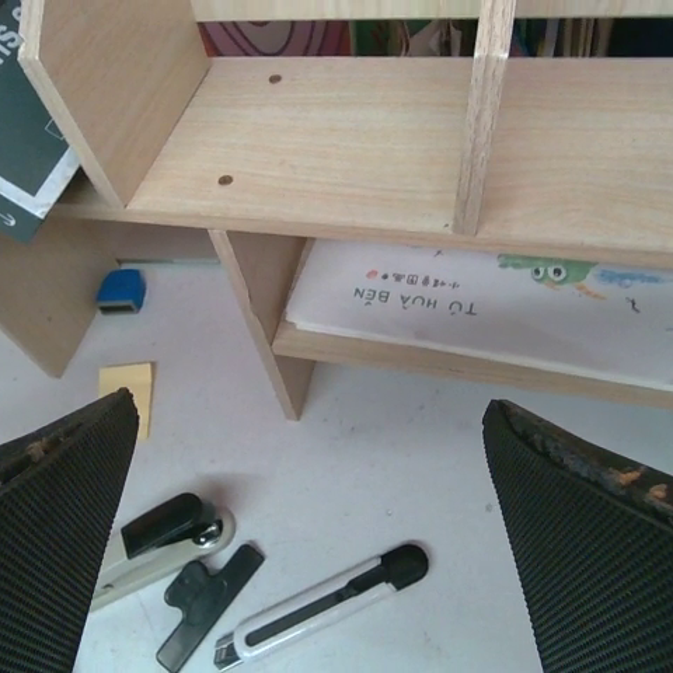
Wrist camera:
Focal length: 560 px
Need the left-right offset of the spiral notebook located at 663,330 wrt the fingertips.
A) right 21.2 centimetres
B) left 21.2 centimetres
A) right 21.2 centimetres
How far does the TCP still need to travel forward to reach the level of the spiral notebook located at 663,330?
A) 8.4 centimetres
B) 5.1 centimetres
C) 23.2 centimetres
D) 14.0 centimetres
D) 14.0 centimetres
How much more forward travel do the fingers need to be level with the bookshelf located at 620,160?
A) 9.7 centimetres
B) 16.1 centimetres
B) 16.1 centimetres
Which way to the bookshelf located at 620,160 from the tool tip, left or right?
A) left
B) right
B) right
